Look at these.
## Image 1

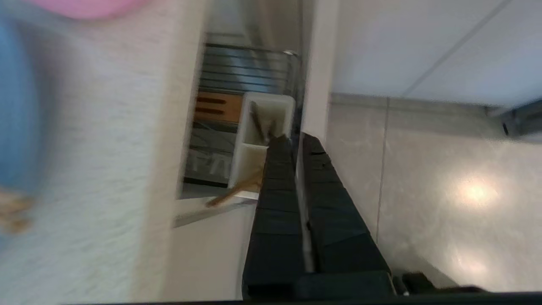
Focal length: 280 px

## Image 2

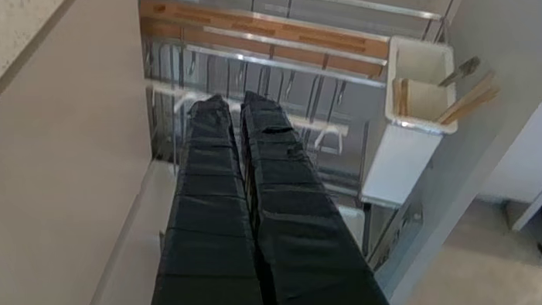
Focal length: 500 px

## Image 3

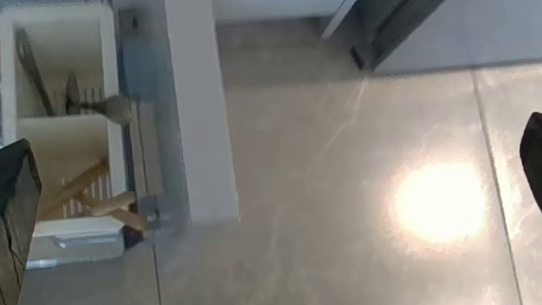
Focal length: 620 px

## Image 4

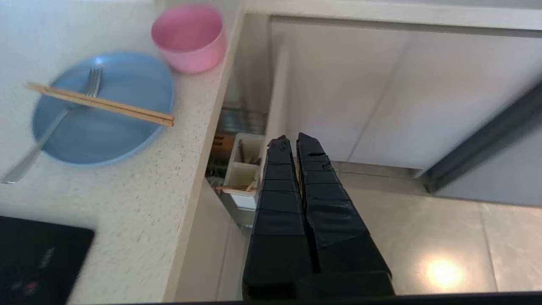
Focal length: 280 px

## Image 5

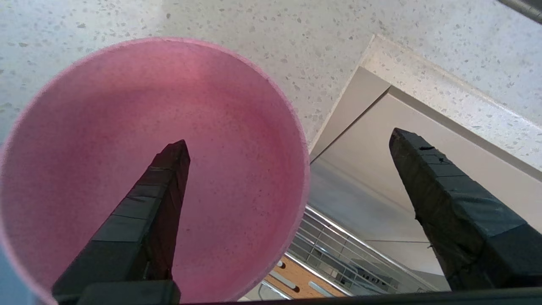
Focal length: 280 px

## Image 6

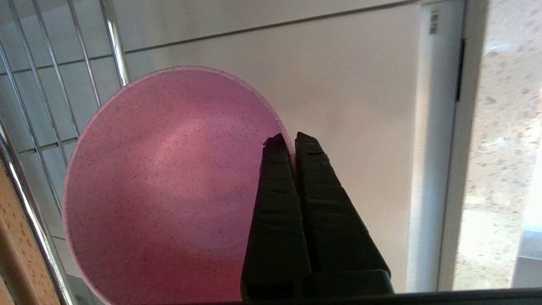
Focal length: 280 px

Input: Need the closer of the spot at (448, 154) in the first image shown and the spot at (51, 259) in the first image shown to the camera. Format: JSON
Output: {"answer": "spot at (51, 259) in the first image shown"}
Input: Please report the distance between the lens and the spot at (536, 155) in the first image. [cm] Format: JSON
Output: {"answer_cm": 86.4}
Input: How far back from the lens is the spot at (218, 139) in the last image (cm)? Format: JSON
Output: {"answer_cm": 18.3}
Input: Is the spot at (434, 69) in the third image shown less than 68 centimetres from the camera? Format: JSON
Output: {"answer": false}
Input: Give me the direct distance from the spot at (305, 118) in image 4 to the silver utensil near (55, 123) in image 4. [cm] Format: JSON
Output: {"answer_cm": 67.7}
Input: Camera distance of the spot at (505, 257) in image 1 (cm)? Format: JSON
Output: {"answer_cm": 85.8}
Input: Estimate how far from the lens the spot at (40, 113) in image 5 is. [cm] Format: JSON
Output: {"answer_cm": 12.4}
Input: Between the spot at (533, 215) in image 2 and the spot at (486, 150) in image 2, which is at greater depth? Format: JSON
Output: {"answer": "spot at (533, 215) in image 2"}
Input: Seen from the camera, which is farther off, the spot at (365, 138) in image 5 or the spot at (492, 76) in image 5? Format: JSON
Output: {"answer": "spot at (365, 138) in image 5"}
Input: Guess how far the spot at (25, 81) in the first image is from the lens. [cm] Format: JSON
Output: {"answer_cm": 15.6}
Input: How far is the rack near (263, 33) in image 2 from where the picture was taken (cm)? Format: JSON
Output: {"answer_cm": 68.4}
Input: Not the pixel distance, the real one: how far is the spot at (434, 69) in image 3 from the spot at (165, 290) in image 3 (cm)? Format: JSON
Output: {"answer_cm": 57.7}
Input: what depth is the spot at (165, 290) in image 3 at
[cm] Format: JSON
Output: {"answer_cm": 92.3}
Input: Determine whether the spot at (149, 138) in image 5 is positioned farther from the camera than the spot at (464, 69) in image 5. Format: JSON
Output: {"answer": false}
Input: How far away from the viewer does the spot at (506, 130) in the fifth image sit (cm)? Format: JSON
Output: {"answer_cm": 23.6}
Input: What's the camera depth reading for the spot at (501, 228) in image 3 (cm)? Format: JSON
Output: {"answer_cm": 105.4}
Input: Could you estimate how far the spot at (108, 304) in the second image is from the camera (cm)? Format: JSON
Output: {"answer_cm": 59.8}
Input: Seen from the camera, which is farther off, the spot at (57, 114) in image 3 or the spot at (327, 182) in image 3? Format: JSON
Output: {"answer": "spot at (327, 182) in image 3"}
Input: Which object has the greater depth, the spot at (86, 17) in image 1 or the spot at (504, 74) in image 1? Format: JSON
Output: {"answer": "spot at (504, 74) in image 1"}
